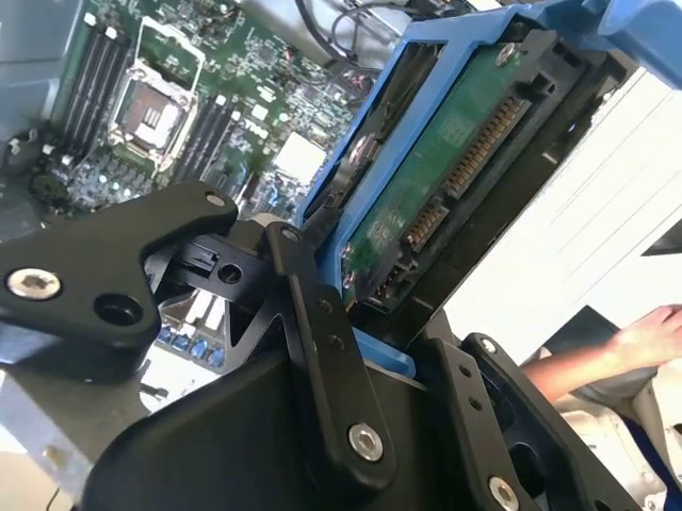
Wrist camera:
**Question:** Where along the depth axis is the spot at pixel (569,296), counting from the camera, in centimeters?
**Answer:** The depth is 63.8 cm.

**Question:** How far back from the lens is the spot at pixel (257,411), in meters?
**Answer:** Roughly 0.070 m from the viewpoint.

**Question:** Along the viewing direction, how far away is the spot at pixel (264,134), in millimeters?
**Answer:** I'd estimate 478 mm.

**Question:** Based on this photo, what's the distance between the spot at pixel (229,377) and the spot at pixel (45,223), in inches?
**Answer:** Around 20.5 in.

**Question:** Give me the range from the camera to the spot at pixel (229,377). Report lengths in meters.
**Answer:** 0.075 m from the camera.

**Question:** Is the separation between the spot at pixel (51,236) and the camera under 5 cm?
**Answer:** no

